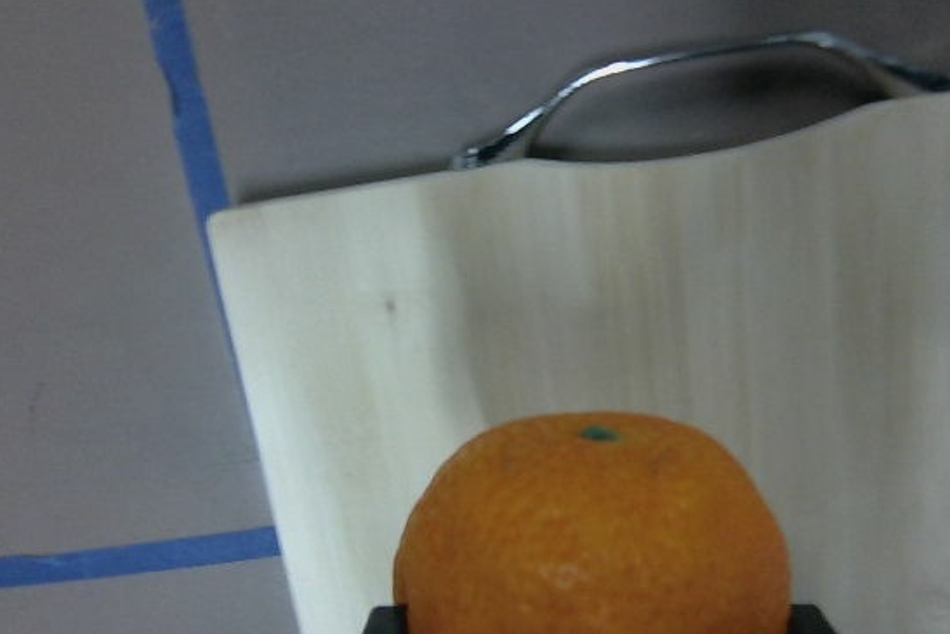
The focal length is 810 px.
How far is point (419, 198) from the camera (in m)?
0.20
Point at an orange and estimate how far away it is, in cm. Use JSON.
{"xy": [593, 594], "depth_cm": 12.1}
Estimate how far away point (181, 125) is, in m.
0.21
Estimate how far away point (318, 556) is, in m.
0.23
